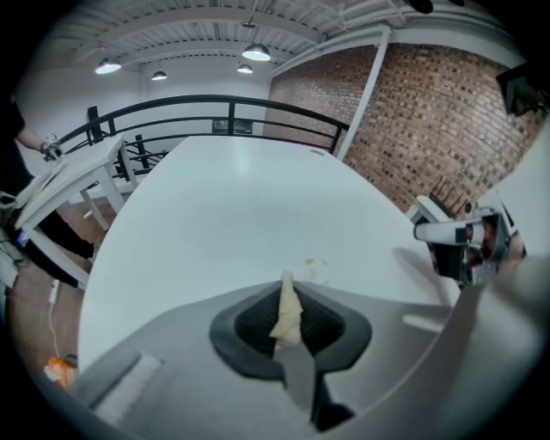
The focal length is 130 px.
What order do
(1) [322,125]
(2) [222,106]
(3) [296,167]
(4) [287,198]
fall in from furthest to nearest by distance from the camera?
(2) [222,106]
(1) [322,125]
(3) [296,167]
(4) [287,198]

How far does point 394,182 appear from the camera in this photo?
3.660 feet

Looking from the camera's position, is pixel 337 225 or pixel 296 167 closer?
pixel 337 225

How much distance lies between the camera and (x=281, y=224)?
0.532ft

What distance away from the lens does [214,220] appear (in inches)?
5.63

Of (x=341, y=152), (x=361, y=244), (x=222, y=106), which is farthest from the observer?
(x=222, y=106)

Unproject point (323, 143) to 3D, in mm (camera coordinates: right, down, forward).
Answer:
(784, -1368, 2082)

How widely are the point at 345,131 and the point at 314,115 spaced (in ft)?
2.183

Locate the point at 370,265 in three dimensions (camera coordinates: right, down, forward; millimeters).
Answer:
(115, 61, 139)

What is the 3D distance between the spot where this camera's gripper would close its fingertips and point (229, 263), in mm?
56

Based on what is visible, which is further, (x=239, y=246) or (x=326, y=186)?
(x=326, y=186)

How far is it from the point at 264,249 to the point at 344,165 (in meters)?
0.473

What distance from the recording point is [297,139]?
2.815 meters

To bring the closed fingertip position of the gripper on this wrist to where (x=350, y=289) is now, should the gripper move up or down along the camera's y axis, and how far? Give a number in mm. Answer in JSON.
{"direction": "down", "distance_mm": 24}

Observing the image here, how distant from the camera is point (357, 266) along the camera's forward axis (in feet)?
0.444

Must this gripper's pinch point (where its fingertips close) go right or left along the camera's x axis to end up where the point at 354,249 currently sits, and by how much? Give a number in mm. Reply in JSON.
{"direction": "right", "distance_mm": 90}

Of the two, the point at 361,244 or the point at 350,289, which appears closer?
the point at 350,289

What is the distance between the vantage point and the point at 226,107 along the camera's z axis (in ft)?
12.773

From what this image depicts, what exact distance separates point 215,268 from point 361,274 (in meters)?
0.156

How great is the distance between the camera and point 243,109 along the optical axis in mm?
4281

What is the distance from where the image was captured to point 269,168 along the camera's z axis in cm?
27.7

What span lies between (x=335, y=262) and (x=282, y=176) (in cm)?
19.5

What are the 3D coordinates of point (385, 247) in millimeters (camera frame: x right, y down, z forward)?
(167, 46, 169)

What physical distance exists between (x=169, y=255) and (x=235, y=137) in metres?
0.484

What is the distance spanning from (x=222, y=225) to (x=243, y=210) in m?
0.036

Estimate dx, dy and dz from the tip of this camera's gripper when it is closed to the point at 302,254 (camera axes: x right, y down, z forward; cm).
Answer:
(1.7, -1.4, 2.6)

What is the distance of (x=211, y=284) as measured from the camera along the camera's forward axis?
0.310ft
